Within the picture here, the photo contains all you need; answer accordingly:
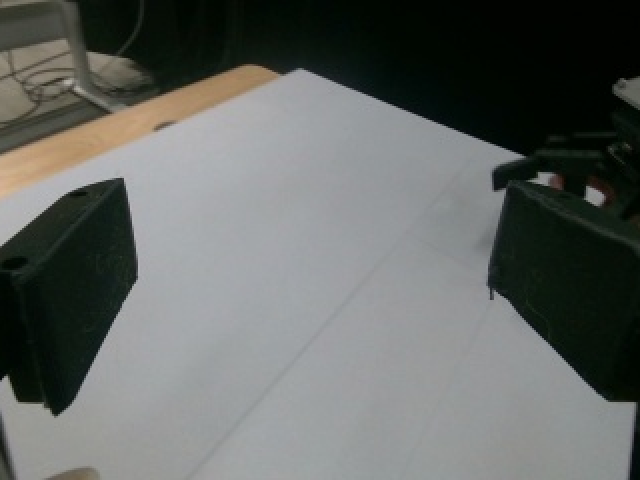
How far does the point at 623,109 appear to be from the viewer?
0.35 meters

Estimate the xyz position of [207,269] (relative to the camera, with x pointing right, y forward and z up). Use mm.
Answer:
(-91, 343, -23)

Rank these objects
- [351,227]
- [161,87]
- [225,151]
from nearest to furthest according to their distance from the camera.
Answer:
1. [351,227]
2. [225,151]
3. [161,87]

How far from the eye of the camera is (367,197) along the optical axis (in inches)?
17.84

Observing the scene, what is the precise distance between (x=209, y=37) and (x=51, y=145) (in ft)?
4.50

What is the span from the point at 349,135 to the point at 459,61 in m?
0.68

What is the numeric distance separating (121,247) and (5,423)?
0.726 feet

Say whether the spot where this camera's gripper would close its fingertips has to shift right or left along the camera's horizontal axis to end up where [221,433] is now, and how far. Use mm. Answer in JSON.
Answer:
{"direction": "left", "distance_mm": 54}

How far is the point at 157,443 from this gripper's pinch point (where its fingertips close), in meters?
0.20

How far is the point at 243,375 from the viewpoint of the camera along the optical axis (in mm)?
281

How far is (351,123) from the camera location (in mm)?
575

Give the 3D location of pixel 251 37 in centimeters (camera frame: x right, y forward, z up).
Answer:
(-24.7, 152.6, 72.3)

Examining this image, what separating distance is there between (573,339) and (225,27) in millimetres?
1722

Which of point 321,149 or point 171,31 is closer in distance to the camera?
point 321,149

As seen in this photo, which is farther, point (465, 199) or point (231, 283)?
point (465, 199)

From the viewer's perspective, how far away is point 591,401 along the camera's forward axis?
31.2cm

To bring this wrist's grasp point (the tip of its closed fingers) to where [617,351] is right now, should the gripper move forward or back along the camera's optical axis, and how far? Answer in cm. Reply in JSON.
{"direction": "back", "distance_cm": 3.5}

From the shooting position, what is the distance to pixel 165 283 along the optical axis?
12.78 inches

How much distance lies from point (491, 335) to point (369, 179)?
210 millimetres

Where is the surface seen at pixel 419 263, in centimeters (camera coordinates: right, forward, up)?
(8.6, 38.9, -2.0)

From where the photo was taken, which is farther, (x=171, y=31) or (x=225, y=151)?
(x=171, y=31)

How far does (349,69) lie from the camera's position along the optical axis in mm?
1363

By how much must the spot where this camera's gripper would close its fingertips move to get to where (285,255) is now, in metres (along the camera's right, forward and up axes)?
(-0.026, 0.262, -0.017)

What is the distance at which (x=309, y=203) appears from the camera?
42.9 cm

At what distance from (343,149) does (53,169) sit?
1.062ft

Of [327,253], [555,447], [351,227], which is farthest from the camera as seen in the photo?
[351,227]

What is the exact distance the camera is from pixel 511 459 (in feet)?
0.89
